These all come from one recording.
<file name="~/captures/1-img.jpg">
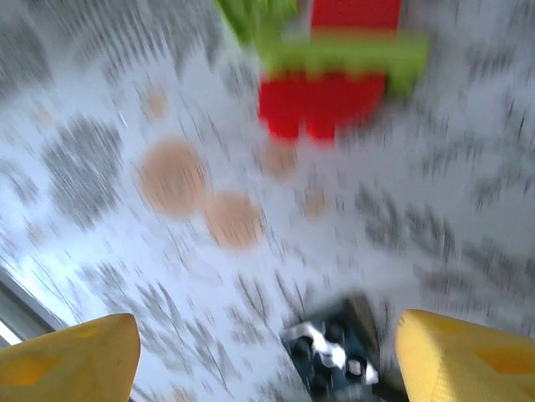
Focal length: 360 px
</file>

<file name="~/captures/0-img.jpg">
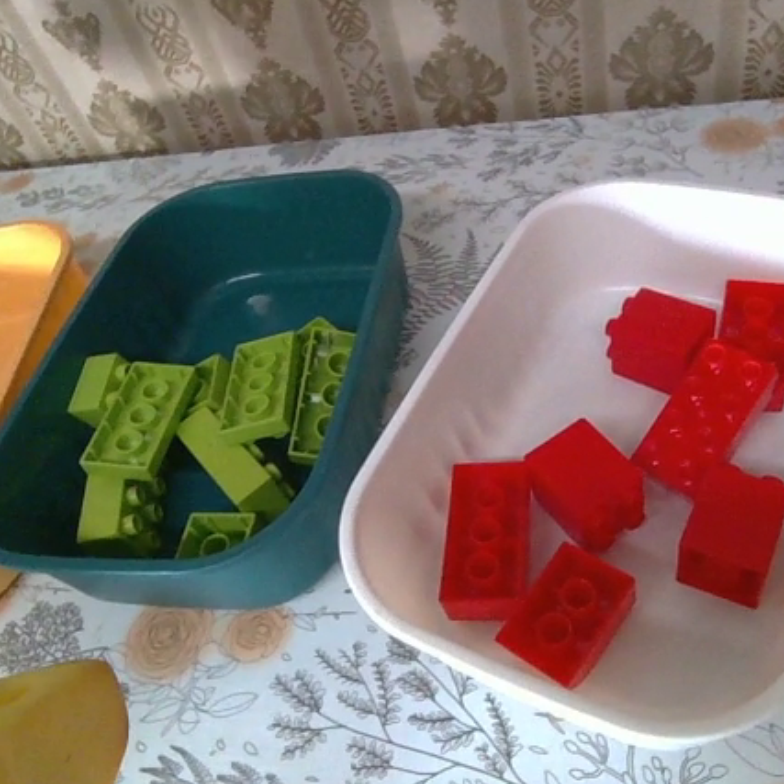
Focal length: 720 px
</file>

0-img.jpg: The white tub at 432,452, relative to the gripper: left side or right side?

Left

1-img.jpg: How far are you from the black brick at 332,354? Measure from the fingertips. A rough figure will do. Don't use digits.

Seven centimetres

